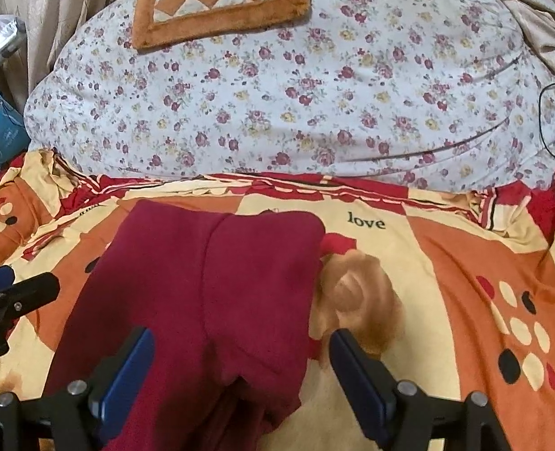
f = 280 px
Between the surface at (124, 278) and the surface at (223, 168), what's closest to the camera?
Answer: surface at (124, 278)
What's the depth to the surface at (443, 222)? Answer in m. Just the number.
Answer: 0.348
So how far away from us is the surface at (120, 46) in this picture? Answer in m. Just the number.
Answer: 0.487
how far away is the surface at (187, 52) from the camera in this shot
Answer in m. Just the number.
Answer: 0.478
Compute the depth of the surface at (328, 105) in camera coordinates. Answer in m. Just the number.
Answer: 0.445
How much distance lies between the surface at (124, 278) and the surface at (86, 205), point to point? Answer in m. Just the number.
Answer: 0.408
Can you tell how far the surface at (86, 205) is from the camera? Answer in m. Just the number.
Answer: 0.489
